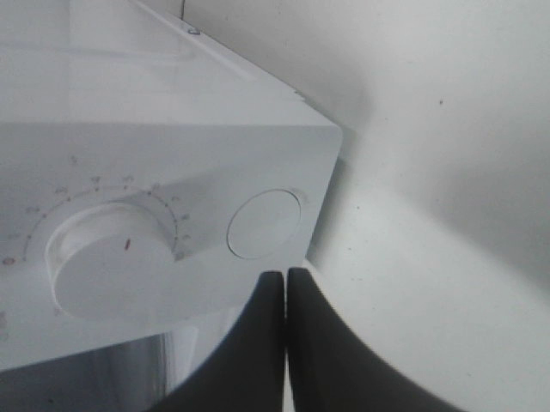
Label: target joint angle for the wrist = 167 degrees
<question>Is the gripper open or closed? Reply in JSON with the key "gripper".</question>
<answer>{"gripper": "closed"}</answer>
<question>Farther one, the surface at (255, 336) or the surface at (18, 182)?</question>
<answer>the surface at (18, 182)</answer>
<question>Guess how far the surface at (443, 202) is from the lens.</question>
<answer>~158 mm</answer>
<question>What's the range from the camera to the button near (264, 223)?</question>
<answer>~178 mm</answer>
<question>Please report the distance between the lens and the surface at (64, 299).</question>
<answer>~133 mm</answer>
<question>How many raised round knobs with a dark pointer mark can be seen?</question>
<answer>There is one raised round knob with a dark pointer mark.</answer>
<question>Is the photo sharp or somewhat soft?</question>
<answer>The photo is somewhat soft, with fine details blurred.</answer>
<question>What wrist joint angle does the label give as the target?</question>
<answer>The label gives a target wrist joint angle of 167 degrees.</answer>
